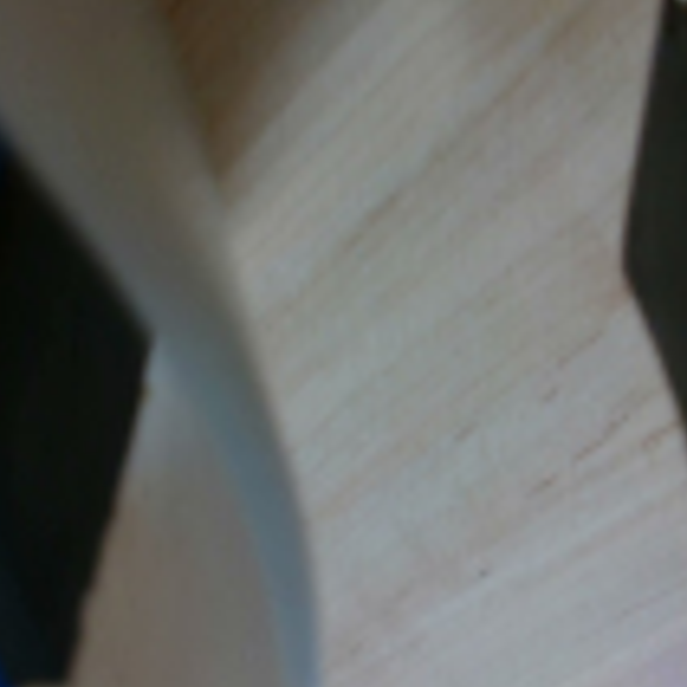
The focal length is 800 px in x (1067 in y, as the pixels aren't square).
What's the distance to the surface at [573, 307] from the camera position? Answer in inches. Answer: 4.1 in
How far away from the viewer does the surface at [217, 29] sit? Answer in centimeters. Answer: 8.1 cm
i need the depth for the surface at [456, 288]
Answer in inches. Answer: 4.0 in
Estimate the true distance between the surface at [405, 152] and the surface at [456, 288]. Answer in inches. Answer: 0.7 in
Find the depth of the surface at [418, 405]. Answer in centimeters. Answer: 11.2 cm
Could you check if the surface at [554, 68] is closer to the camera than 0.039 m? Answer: No
